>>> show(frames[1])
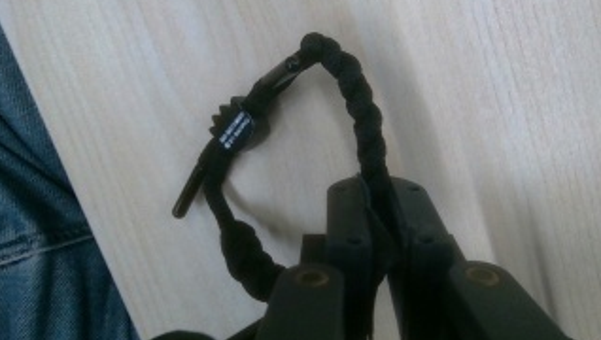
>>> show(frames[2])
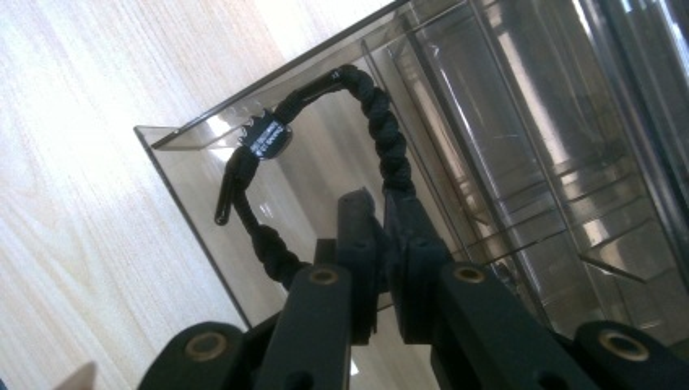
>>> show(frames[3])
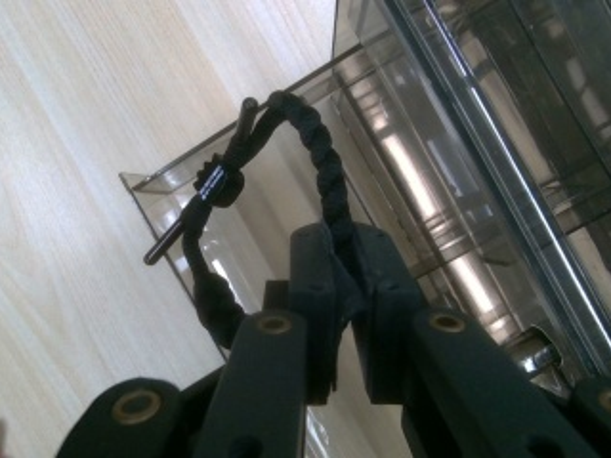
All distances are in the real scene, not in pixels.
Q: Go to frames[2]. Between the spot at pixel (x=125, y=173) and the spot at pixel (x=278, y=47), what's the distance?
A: ~8.6 cm.
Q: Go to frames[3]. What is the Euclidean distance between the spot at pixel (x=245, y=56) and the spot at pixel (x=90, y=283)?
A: ~12.9 cm.
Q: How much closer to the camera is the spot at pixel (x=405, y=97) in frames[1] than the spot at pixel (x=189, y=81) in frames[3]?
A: 7.4 cm.
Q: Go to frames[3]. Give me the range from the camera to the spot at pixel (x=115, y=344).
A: ~19.6 cm.
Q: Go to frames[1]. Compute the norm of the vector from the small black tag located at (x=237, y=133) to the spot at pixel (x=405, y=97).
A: ~5.0 cm.
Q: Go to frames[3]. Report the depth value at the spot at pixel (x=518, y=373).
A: ~5.8 cm.
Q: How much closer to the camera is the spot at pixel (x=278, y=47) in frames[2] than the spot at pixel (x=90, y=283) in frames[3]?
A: 4.9 cm.
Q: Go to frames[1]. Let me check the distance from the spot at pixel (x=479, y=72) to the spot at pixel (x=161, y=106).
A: ~9.6 cm.
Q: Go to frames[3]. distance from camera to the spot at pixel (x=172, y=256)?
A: ~19.4 cm.
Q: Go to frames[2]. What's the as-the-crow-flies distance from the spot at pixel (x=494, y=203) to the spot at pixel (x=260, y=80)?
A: ~11.2 cm.
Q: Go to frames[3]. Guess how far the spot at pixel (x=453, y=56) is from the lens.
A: ~8.3 cm.
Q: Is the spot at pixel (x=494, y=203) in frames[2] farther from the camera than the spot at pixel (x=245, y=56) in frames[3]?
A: Nope.
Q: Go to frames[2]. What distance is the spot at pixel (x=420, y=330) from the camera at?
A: ~7.7 cm.
